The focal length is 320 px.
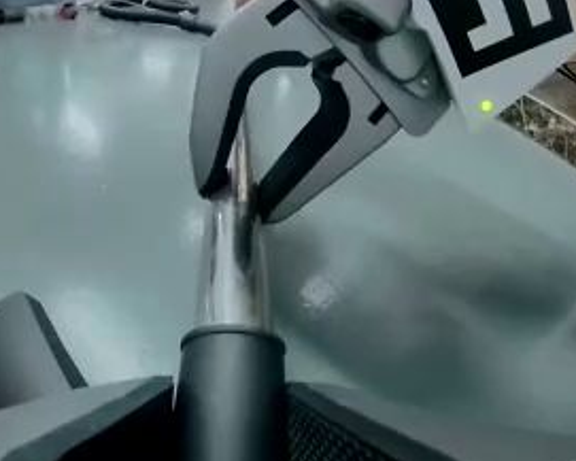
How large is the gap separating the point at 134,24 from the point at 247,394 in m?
1.105

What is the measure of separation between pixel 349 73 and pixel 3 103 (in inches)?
18.21

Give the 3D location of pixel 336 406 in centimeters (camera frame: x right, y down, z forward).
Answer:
(1.4, 4.7, 8.1)

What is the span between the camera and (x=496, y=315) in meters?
0.260

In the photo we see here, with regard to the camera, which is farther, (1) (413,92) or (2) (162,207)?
(2) (162,207)

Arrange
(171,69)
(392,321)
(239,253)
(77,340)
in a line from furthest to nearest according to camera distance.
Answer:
(171,69) → (392,321) → (77,340) → (239,253)

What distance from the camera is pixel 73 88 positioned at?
0.389 metres

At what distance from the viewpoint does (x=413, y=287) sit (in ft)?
0.846

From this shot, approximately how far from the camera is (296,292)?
22.3cm

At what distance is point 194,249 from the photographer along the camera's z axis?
8.89 inches

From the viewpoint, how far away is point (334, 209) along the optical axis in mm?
309

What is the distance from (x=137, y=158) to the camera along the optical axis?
0.293m

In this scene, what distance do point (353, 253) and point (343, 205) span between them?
66mm

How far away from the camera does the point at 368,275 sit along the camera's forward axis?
254 millimetres

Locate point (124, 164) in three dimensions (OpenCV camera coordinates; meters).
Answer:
(-0.156, -0.065, 0.279)

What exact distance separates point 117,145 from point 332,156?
243 mm

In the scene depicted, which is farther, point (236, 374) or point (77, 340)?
point (77, 340)

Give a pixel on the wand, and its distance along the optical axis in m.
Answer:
(228, 255), 0.128 m
